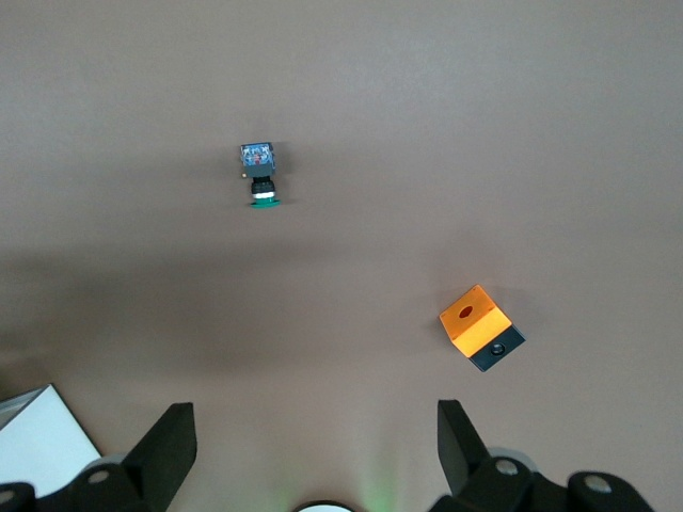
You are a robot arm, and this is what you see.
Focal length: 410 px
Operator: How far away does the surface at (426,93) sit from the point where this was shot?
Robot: 49.5 centimetres
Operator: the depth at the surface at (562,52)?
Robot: 48.0 centimetres
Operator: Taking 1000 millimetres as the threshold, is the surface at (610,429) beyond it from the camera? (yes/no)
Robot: no
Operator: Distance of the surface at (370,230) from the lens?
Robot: 55.1 centimetres
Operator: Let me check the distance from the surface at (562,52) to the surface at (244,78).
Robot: 37.6 centimetres
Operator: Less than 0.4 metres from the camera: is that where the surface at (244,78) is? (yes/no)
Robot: no
